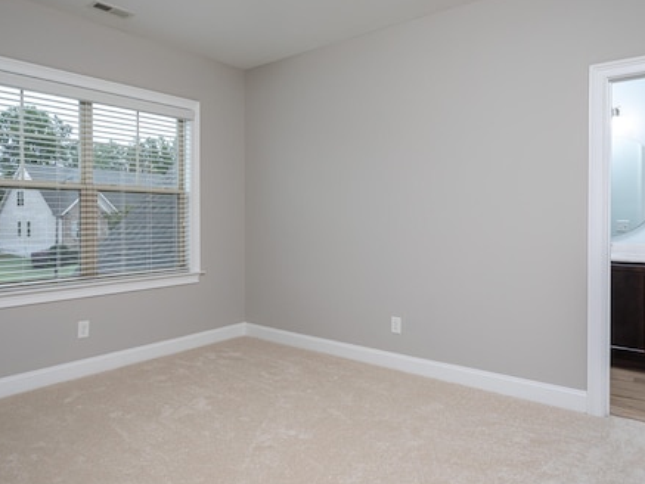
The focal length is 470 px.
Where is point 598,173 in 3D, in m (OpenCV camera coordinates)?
(1.62, -0.41, 2.77)

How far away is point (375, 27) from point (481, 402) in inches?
110

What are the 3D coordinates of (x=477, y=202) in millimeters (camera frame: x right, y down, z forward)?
(1065, -271, 3239)

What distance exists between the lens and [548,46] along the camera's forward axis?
291 centimetres

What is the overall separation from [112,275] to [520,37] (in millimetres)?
3426

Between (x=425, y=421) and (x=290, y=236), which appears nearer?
(x=425, y=421)

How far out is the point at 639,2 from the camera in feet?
8.55

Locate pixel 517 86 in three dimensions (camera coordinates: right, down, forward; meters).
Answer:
(1.27, -1.02, 3.04)

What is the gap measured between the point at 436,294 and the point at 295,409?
4.29 feet

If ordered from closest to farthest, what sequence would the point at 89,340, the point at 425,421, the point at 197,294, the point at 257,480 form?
the point at 257,480, the point at 425,421, the point at 89,340, the point at 197,294

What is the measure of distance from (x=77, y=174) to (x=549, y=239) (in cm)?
335

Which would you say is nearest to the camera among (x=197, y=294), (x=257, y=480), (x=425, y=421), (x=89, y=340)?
(x=257, y=480)

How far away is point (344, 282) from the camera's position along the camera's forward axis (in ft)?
13.1

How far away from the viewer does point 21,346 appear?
318 cm

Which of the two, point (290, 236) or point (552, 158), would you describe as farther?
point (290, 236)

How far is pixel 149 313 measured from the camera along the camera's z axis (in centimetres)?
392

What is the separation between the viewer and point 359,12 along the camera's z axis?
3.31m

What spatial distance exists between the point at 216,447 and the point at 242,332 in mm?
2329

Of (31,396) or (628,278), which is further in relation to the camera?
(628,278)

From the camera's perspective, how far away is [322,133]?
13.4 ft

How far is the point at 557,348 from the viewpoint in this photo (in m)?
2.97

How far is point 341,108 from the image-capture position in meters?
3.93

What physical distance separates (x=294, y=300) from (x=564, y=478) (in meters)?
2.63
